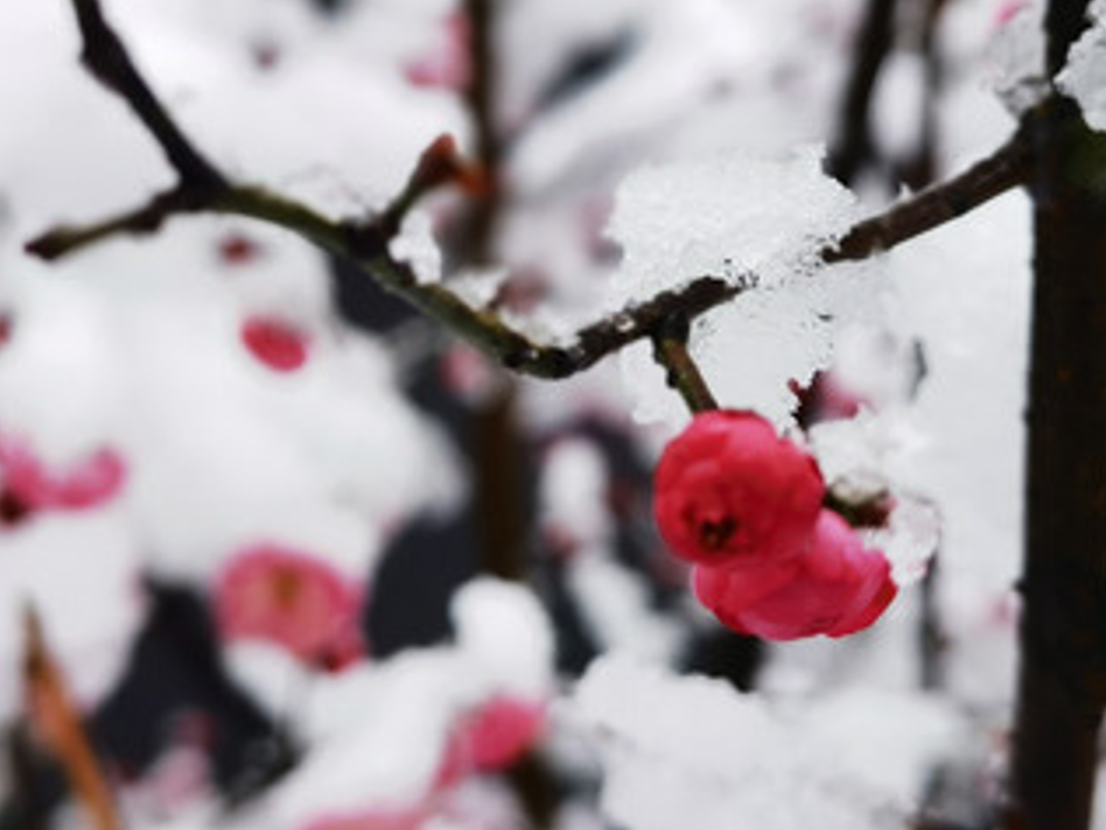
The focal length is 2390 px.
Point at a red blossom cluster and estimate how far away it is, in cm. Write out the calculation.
Position in the image: (764, 534)
Endpoints: (677, 439), (855, 632)
Size in the image = sqrt((855 - 677)**2 + (632 - 439)**2) = 263 px
Physical size ~ 2.3 cm
Depth = focal length * physical size / size in the image = 2390 * 2.3 / 263 = 20.9 cm
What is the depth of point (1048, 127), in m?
0.217
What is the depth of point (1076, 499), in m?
0.238
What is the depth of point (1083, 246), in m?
0.230
